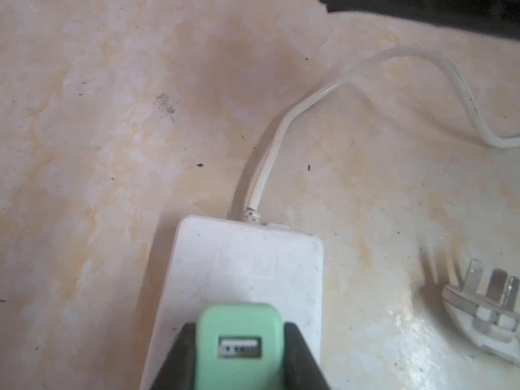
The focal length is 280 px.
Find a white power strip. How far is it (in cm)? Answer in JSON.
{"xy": [249, 258], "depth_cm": 12.7}
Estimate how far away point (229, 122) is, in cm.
20.8
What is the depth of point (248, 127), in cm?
20.7
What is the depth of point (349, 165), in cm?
19.4
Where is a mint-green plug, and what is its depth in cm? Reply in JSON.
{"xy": [237, 353], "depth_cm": 7.7}
